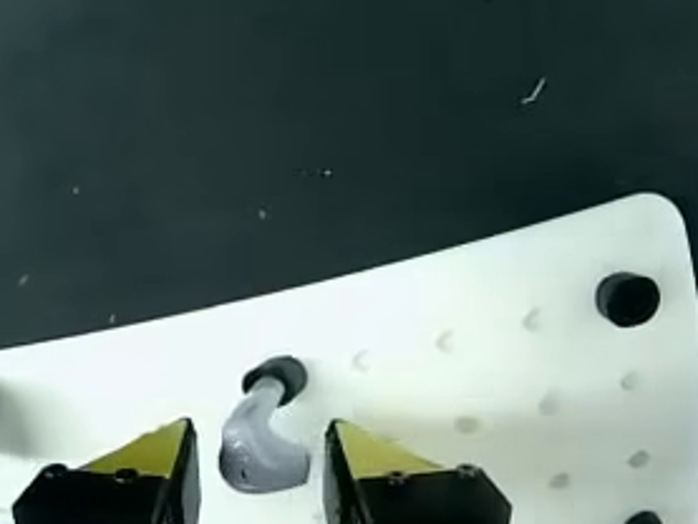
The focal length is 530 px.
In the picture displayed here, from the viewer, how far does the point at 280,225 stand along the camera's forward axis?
13.3 cm

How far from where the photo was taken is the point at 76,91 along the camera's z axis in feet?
0.476

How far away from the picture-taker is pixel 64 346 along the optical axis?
0.142 metres

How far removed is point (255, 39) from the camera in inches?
5.16

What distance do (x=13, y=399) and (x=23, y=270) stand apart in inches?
1.76

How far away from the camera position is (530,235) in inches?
4.38

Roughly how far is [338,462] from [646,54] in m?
0.116

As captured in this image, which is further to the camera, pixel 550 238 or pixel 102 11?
pixel 102 11

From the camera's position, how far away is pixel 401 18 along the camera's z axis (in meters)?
0.122

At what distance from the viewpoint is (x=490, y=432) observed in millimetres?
115

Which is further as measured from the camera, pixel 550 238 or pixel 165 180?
pixel 165 180

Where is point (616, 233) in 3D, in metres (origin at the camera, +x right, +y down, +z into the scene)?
(0.059, -0.005, 0.107)

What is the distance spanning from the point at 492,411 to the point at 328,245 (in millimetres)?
56

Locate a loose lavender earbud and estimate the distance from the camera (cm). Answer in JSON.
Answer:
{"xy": [258, 437], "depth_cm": 9.0}

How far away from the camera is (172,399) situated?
0.438 feet

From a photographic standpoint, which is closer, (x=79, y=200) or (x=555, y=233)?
(x=555, y=233)

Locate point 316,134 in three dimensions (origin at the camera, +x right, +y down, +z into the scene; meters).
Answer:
(-0.008, -0.032, 0.129)
